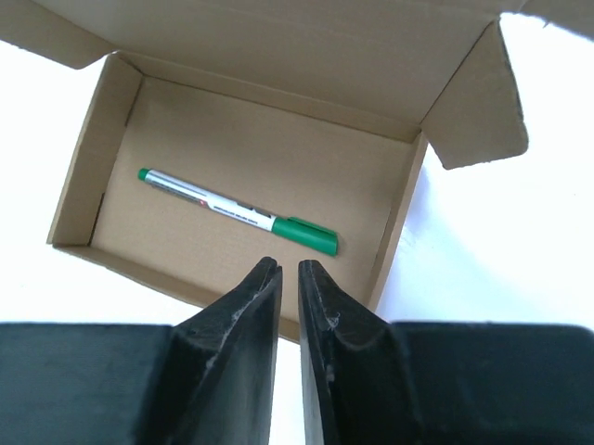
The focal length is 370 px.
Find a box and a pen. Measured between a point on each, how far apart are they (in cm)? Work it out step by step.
Box: at (298, 108), depth ≈ 22.8 cm
Pen: at (312, 235), depth ≈ 22.1 cm
Gap in the image plane ≈ 8.0 cm
Depth gap = 22.8 - 22.1 = 0.7 cm
Straight-line distance = √(gap in the image plane² + depth gap²) = √(8.0² + 0.7²) = 8.0 cm
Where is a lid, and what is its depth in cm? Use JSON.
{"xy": [418, 64], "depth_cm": 11.4}
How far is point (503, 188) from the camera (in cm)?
21.4
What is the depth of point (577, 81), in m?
0.210
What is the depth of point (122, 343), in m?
0.032
